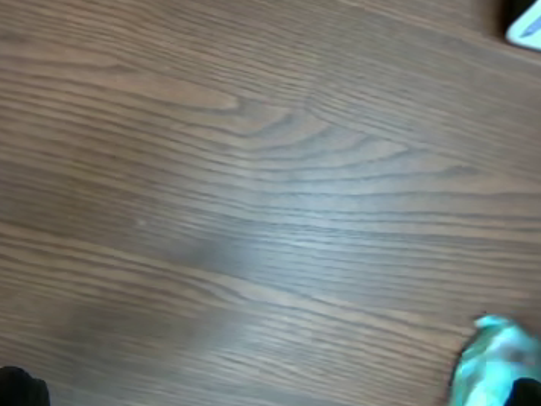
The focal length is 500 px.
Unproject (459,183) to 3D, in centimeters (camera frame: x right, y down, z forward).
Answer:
(14.2, -1.5, 37.0)

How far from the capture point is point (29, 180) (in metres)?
0.324

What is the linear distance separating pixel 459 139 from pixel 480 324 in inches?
5.52

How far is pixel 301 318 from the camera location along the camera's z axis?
1.136 feet

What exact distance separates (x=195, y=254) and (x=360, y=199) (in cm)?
12.4

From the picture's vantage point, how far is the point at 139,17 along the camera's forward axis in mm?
341

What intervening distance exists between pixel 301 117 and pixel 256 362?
0.175 meters

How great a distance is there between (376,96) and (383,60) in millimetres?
28

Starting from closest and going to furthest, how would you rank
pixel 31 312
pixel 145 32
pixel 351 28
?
pixel 31 312, pixel 145 32, pixel 351 28

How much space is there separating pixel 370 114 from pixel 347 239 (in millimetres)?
92

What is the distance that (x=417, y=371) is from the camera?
357mm

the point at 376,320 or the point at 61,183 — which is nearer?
the point at 61,183

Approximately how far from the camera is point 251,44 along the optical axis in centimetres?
35.2

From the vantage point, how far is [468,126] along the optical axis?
0.374m

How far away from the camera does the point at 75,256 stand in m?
0.326

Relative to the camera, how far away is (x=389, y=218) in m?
0.360

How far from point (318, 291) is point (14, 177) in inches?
8.61

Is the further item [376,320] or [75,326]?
[376,320]

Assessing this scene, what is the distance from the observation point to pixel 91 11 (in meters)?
0.337

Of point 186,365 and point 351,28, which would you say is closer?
point 186,365

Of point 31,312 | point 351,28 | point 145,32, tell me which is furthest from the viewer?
point 351,28

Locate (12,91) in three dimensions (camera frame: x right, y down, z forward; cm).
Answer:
(-17.0, -7.3, 32.6)

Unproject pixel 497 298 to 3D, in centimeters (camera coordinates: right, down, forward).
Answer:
(17.2, 7.3, 37.0)
